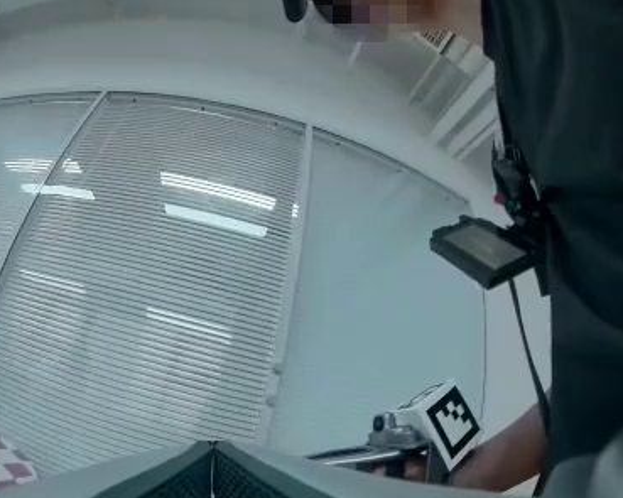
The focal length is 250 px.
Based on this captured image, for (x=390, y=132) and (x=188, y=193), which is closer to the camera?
(x=188, y=193)

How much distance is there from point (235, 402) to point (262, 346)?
20.6 centimetres

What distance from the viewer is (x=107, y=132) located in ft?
3.130

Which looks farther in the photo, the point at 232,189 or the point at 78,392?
the point at 232,189

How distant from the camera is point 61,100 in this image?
967 mm

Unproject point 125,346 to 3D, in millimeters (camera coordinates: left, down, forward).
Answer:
(564, 288, 602)

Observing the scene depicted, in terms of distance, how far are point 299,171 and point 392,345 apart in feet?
2.761

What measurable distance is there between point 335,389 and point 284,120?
4.204ft

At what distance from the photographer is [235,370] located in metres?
0.719

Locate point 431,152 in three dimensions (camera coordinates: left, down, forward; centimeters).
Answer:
(-80.5, -64.4, 177.9)

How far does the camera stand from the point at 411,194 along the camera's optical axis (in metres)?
1.477

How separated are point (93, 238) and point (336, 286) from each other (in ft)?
3.089

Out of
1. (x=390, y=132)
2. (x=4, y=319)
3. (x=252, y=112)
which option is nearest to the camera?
(x=4, y=319)

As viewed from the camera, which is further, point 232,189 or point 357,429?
point 232,189

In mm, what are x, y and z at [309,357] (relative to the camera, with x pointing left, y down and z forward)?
(-9, 367, 848)

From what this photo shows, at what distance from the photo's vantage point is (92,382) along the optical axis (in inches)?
19.79

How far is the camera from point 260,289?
882 millimetres

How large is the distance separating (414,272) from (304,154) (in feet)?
2.424

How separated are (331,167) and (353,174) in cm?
11.8

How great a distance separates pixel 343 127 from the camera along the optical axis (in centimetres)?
150.3

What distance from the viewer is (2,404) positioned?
0.306 meters

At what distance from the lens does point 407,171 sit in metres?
1.565

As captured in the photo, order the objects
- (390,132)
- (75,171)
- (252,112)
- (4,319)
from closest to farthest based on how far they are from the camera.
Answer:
(4,319)
(75,171)
(252,112)
(390,132)
